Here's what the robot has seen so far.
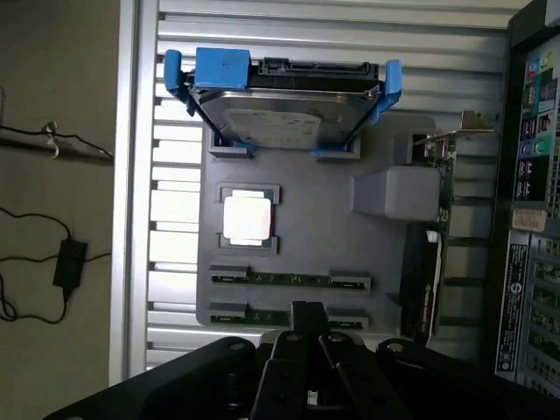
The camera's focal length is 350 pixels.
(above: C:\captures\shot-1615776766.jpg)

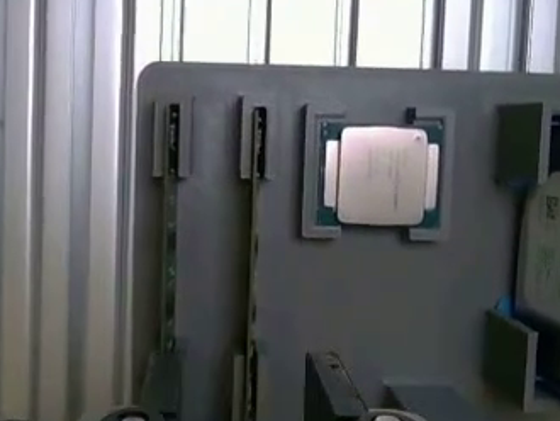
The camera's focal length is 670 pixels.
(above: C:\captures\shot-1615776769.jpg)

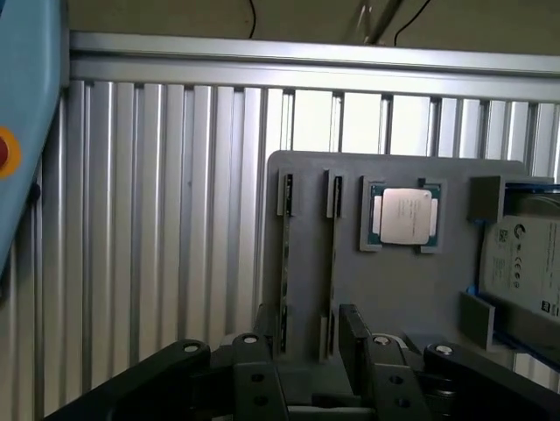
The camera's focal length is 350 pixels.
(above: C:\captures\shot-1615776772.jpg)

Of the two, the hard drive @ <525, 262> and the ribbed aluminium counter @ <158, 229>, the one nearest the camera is the hard drive.
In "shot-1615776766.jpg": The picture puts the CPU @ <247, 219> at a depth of thirty-one centimetres.
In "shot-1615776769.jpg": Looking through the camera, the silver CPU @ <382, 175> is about twenty-nine centimetres away.
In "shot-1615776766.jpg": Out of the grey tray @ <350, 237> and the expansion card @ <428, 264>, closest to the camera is the expansion card.
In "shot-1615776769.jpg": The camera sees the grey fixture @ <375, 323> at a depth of thirty-two centimetres.
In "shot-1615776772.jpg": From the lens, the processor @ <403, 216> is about twenty-six centimetres away.
